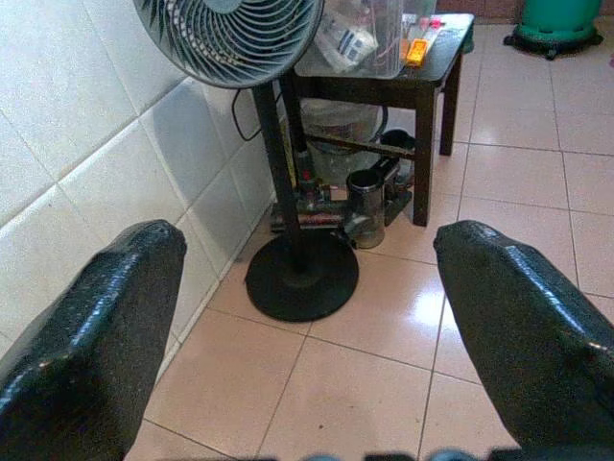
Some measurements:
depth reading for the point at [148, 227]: 8.3 cm
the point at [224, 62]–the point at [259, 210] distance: 62.9 cm
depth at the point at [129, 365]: 6.9 cm
